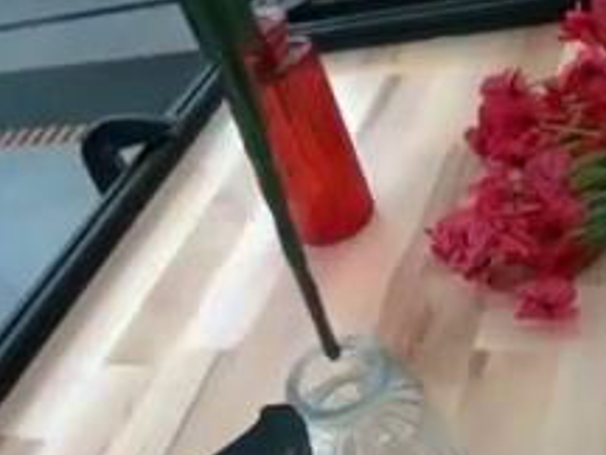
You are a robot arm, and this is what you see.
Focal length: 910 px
What depth does the camera see pixel (32, 35) at?
=> approx. 147.8 inches
Estimate depth: pixel (220, 108).
=> approx. 28.8 inches
In this picture, how far from the camera is pixel (65, 29)?
=> approx. 143.5 inches
How much distance separates the camera from pixel (225, 433)?
=> approx. 17.7 inches
Could you estimate how much farther pixel (60, 35) is from the camera than pixel (582, 133)?
=> approx. 124.1 inches
Guess how far pixel (366, 431) is from the lens.
=> approx. 11.3 inches
